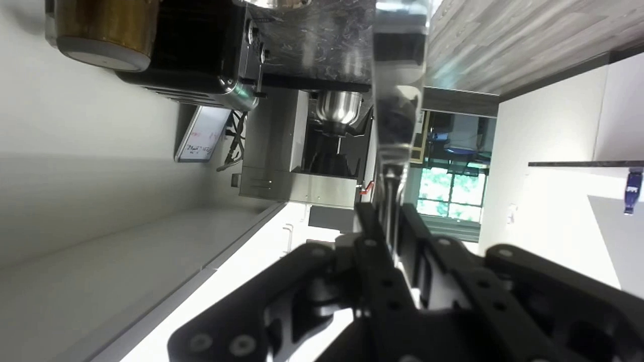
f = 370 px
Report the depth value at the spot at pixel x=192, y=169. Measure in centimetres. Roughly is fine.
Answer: I'd say 116 cm.
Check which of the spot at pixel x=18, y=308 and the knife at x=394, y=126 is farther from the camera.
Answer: That would be the spot at pixel x=18, y=308.
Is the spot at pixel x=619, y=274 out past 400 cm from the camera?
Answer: No.
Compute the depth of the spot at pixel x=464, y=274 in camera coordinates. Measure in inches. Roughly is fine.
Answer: I'd say 4 in.
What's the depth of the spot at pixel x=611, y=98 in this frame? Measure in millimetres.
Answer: It's roughly 2862 mm from the lens.
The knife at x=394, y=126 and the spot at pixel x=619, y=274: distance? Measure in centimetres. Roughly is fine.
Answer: That's roughly 310 cm.
